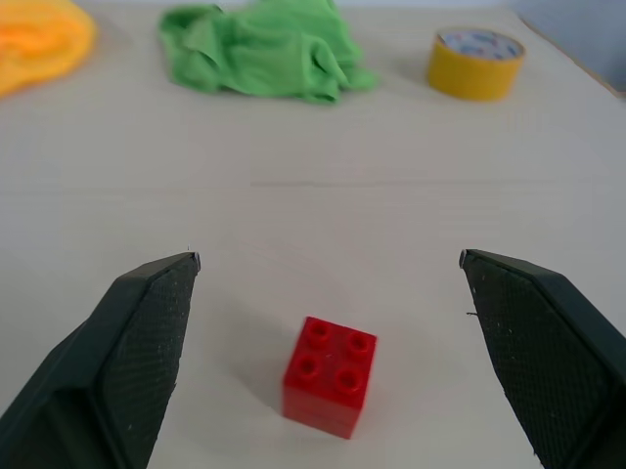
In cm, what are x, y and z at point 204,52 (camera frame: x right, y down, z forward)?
(-10.0, -17.9, 38.0)

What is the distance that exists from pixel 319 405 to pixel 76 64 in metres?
0.449

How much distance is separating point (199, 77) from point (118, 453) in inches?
15.07

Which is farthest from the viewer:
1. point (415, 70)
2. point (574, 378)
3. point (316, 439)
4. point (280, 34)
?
point (415, 70)

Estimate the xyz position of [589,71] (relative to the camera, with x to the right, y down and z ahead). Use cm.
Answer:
(34.1, -19.4, 45.9)

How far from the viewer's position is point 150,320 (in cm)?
7.1

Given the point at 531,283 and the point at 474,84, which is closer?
the point at 531,283

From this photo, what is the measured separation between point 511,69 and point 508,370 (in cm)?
39.5

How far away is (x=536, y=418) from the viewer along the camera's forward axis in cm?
7.1

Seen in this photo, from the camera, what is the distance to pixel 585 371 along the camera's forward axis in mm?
60

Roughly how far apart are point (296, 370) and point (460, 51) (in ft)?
1.232

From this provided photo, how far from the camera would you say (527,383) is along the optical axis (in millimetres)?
74

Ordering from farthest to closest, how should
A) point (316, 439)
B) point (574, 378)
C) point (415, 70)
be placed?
point (415, 70) > point (316, 439) > point (574, 378)

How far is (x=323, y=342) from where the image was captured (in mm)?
157

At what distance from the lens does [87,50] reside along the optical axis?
16.18 inches

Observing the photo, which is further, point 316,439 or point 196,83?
point 196,83

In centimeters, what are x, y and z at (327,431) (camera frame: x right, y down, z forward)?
(0.9, 8.6, 16.7)

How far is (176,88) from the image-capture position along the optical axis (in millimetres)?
400

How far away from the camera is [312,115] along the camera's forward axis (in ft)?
1.208

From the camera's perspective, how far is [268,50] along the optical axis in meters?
0.372

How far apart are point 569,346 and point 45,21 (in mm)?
516

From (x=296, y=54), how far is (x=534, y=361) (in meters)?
0.354

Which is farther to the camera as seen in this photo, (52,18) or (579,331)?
(52,18)
